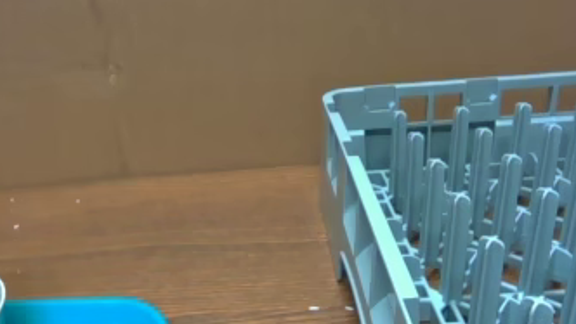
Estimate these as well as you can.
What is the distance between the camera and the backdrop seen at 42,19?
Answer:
Looks like 0.551 m.
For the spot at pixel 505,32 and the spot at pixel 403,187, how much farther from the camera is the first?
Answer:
0.089 m behind.
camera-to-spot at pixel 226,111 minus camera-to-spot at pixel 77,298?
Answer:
Around 0.214 m, I think.
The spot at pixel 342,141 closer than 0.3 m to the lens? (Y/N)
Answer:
N
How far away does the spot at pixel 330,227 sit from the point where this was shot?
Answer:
About 0.469 m.
